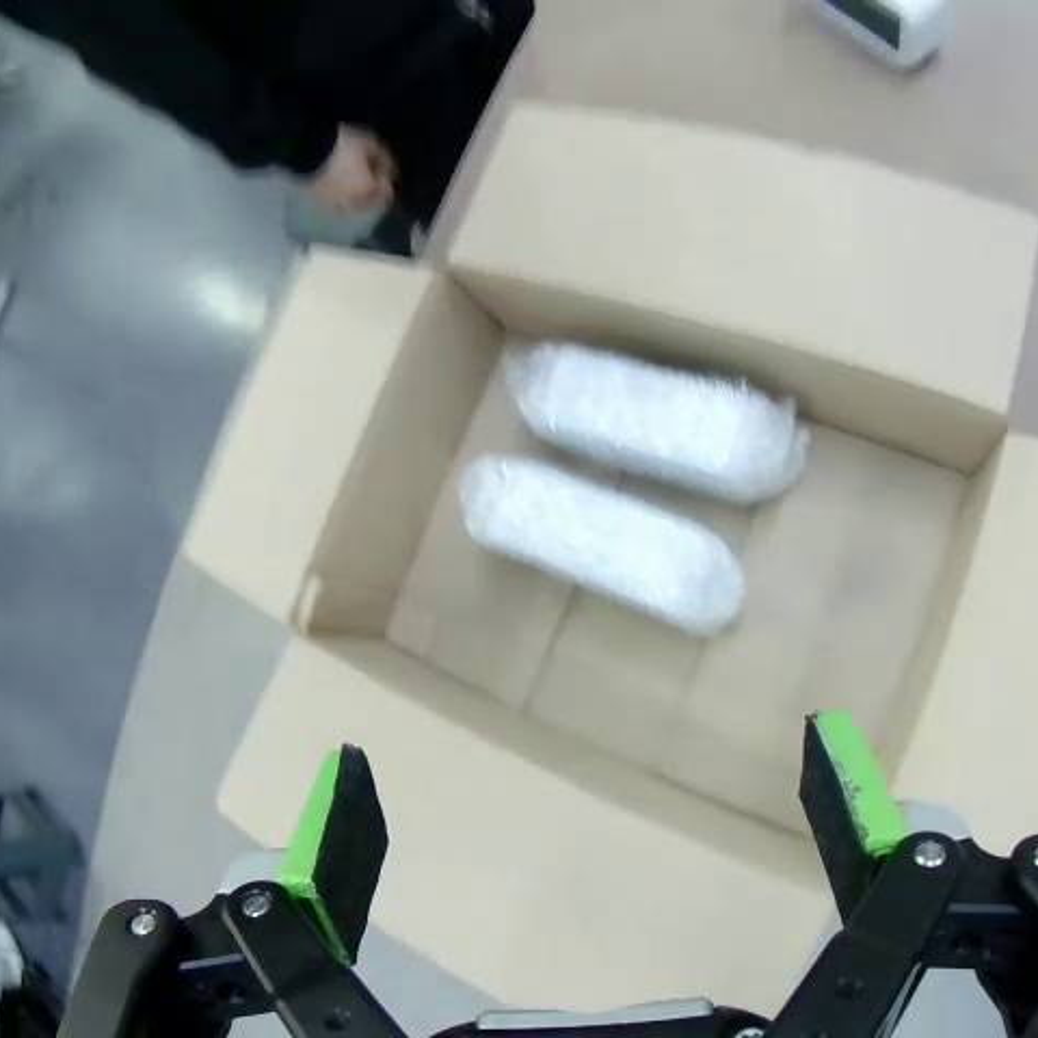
Set the gripper width for the wrapped clocks: how wide is it in inches? Roughly is fine.
2 in
Can you estimate how long the wrapped clocks is in inches? Roughly is fine.
7 in
How much distance separates the camera from the box in inches? Roughly is fine.
16 in
